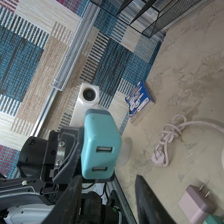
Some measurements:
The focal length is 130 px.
The image puts pixel 53,100 at a depth of 0.59 m.
From the viewpoint, pixel 135,138 is farther than pixel 198,107 by approximately 0.21 m.
Between pixel 211,174 and pixel 5,184, the greater distance from the camera belongs to pixel 5,184.
Pixel 163,172 appears at a camera distance of 0.34 m.
